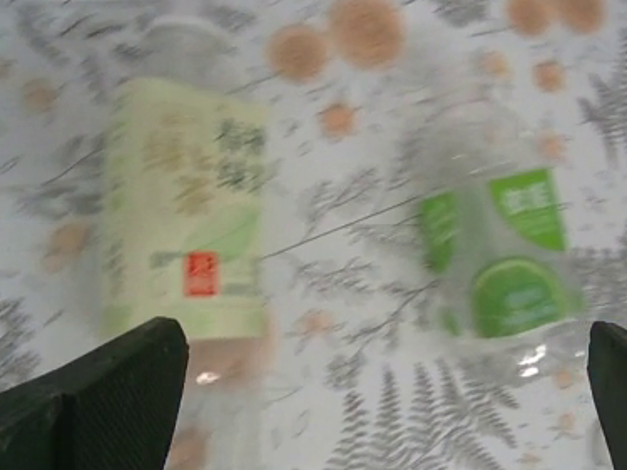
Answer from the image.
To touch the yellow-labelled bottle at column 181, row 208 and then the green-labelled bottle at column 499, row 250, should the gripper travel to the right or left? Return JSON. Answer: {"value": "right"}
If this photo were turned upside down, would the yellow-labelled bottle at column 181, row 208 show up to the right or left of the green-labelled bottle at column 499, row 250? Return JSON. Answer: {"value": "right"}
